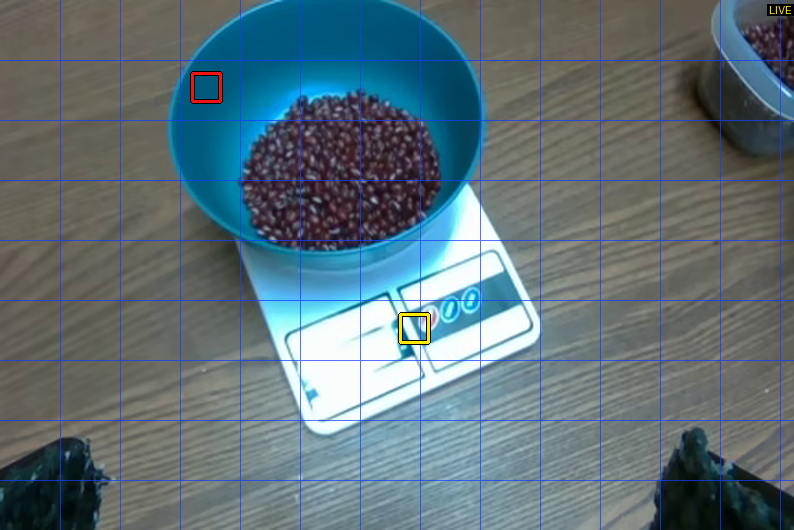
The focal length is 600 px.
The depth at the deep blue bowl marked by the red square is 33.7 cm.
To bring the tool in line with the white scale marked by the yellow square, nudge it right.
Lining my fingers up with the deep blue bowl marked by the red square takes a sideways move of 10.3 cm left.
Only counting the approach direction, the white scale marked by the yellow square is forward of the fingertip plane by 23.3 cm.
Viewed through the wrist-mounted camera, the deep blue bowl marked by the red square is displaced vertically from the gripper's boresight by 1.3 cm up.
